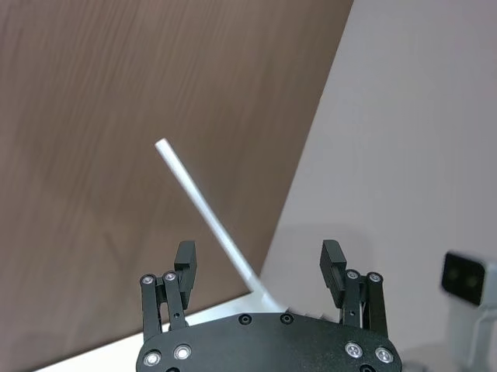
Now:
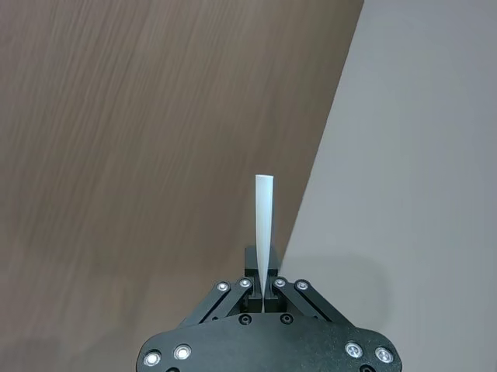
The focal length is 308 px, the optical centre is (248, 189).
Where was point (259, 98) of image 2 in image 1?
[252, 69]
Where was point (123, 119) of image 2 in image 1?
[125, 76]
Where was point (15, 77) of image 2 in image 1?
[34, 30]
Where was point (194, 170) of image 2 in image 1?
[189, 130]
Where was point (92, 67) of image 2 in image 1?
[99, 27]
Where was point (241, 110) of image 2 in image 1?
[234, 79]
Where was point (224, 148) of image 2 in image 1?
[217, 113]
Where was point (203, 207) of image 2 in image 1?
[197, 166]
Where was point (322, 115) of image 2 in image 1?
[315, 93]
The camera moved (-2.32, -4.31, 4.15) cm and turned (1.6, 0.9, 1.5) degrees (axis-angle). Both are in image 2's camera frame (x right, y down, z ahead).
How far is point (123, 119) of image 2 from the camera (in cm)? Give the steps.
In image 1: (125, 76)
Lens distortion: small
Corrected for the turn = (125, 76) rotated by (-1.6, -0.9, -1.5) degrees = (118, 88)
Parallax in y = 88 - 119 = -31 px
Pixels from centre = 88 - 189 = -101 px
Depth = (focal length * move down - pixels from centre * move ahead) / parallax = (308 * (-4.31) - (-101) * 4.15) / (-31) = (-1327.48 - (-419.15)) / (-31) = -908.33 / (-31) = 29.3 cm
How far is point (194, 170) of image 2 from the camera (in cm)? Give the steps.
In image 1: (189, 130)
Lens distortion: small
Corrected for the turn = (189, 130) rotated by (-1.6, -0.9, -1.5) degrees = (183, 140)
Parallax in y = 140 - 170 = -30 px
Pixels from centre = 140 - 189 = -49 px
Depth = (focal length * move down - pixels from centre * move ahead) / parallax = (308 * (-4.31) - (-49) * 4.15) / (-30) = (-1327.48 - (-203.35)) / (-30) = -1124.13 / (-30) = 37.5 cm
